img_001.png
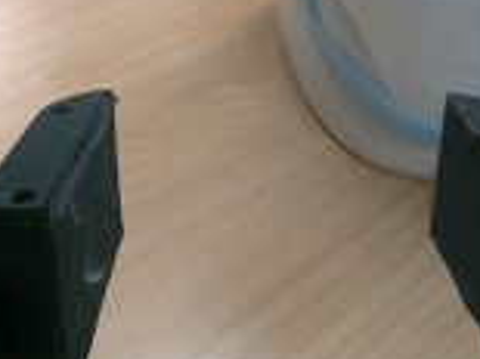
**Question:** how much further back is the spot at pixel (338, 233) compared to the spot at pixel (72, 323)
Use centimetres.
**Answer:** 19.3 cm.

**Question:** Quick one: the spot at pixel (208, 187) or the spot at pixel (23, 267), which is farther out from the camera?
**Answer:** The spot at pixel (208, 187).

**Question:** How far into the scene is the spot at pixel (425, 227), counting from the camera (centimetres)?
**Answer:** 28.5 cm.

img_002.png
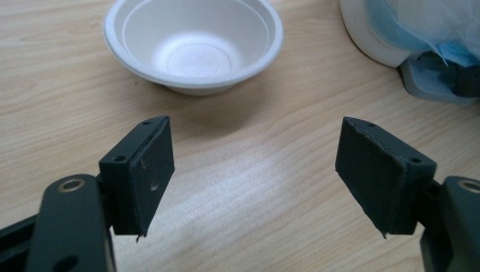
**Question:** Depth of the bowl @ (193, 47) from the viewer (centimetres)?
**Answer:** 23.4 cm.

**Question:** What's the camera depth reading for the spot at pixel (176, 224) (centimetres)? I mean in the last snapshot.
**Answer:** 15.2 cm.

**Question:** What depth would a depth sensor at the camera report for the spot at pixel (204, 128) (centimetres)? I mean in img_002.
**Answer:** 18.9 cm.

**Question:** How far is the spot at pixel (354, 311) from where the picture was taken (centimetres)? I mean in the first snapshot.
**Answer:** 25.5 cm.

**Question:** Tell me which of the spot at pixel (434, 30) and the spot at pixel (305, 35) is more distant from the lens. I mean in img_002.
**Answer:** The spot at pixel (305, 35).

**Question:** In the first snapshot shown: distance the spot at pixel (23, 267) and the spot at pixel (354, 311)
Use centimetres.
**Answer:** 19.2 cm.

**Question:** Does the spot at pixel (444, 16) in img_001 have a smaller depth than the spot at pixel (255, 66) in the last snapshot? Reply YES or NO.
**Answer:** NO.

